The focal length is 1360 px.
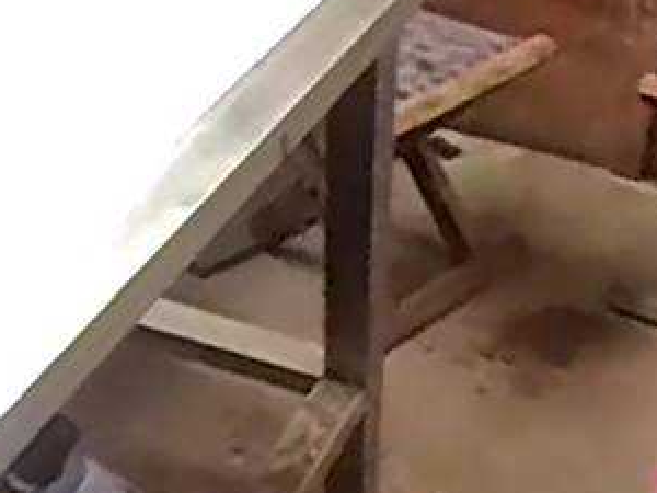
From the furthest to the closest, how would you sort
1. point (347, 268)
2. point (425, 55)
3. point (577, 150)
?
point (577, 150)
point (425, 55)
point (347, 268)

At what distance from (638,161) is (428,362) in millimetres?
428

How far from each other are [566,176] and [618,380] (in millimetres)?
346

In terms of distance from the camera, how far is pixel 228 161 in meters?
0.637

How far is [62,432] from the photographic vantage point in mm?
858

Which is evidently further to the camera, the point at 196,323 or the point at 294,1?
the point at 196,323

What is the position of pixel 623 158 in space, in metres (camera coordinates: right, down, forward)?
(0.335, -0.100, 1.529)

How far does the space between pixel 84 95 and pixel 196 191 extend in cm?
9.0

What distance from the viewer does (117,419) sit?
51.67 inches

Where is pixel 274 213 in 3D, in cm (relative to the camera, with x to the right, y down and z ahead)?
(-5.7, -3.5, 146.1)

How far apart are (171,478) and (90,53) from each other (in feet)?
2.112

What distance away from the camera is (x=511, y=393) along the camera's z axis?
4.218 feet

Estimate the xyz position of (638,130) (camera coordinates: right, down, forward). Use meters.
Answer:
(0.344, -0.129, 1.490)

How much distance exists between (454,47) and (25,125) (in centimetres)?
69.2

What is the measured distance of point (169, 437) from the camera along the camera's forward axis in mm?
1282

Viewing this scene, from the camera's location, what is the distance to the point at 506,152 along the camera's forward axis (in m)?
1.593

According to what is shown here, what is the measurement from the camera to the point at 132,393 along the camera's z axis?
4.313 ft

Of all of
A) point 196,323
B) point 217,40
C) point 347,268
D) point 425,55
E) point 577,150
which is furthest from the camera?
point 577,150

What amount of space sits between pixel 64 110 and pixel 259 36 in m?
0.112

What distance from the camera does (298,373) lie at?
1046 millimetres

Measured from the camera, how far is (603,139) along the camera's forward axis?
5.017 ft

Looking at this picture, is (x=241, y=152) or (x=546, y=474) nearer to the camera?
(x=241, y=152)

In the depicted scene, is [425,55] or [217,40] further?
[425,55]
